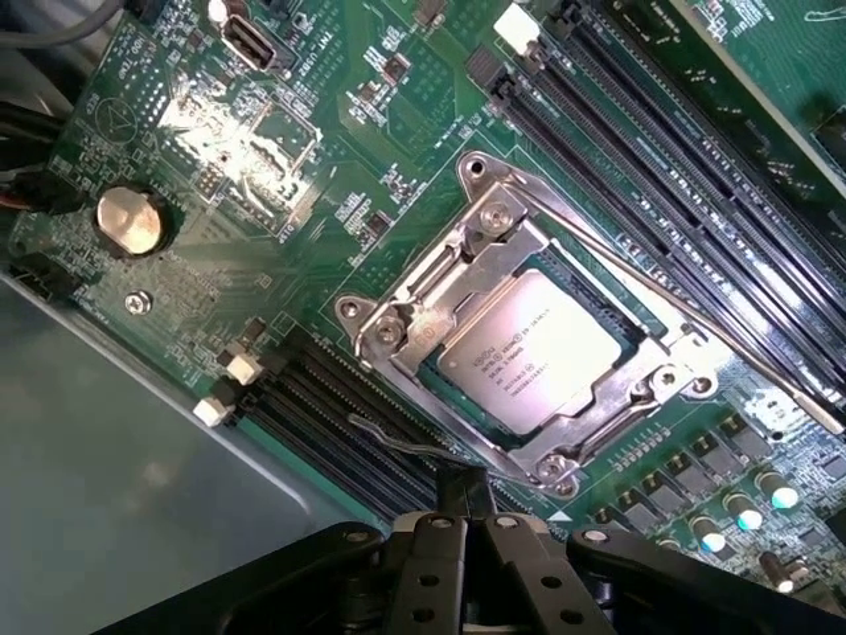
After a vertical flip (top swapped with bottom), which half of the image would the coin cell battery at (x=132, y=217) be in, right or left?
Left

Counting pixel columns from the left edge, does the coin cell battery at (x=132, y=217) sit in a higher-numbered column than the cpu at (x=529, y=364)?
No

